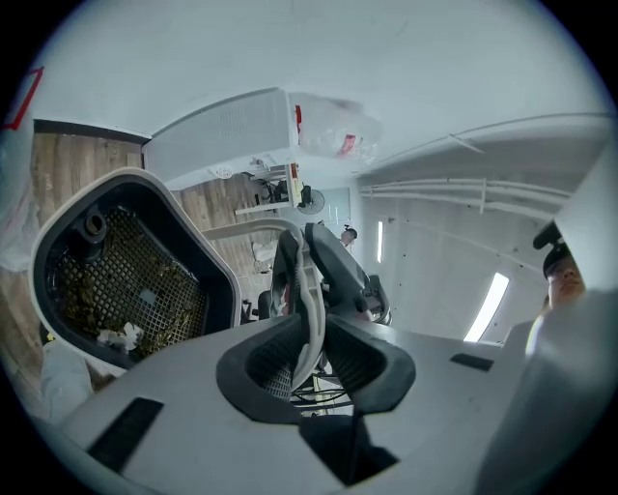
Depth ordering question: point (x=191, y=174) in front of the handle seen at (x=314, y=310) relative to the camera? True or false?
false

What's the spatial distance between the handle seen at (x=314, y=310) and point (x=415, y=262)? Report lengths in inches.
about 155.9in

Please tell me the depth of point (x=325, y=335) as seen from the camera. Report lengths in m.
about 0.099m

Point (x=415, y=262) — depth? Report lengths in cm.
about 310.8cm

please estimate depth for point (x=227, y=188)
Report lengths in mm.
about 1373mm

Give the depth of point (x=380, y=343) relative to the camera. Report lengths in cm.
about 6.4cm

